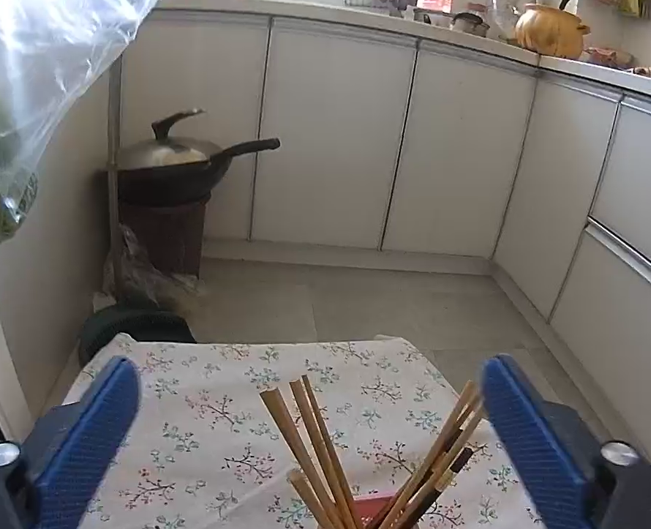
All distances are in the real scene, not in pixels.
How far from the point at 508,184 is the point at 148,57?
3.703 ft

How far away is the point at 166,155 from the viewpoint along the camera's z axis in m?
0.904

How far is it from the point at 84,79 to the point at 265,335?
0.895 metres

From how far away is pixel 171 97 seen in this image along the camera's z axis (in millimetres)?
1088

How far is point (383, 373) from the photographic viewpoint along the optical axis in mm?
618

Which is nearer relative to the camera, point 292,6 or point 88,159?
point 88,159

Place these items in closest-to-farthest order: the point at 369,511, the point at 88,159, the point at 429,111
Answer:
1. the point at 369,511
2. the point at 88,159
3. the point at 429,111

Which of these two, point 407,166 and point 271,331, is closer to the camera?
point 271,331

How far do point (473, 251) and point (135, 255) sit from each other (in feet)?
3.419

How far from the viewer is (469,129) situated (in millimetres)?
1233

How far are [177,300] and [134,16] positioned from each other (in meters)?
0.782

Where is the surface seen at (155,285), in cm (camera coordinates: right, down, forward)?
(-36.6, 4.8, 92.6)

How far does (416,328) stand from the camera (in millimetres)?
1207

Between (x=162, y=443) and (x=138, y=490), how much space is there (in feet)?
0.223

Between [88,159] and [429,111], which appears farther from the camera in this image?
[429,111]

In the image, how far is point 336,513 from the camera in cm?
32.5

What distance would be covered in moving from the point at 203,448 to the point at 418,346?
773mm

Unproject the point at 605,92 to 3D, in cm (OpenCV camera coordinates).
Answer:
(68.9, -40.8, 89.0)

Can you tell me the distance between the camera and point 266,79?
110.1 centimetres

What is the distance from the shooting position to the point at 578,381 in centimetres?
100.7

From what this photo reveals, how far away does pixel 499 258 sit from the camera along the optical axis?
1.413 m

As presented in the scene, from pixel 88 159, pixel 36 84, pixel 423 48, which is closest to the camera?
pixel 36 84

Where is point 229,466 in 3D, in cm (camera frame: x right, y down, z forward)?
(-10.2, 21.9, 44.6)
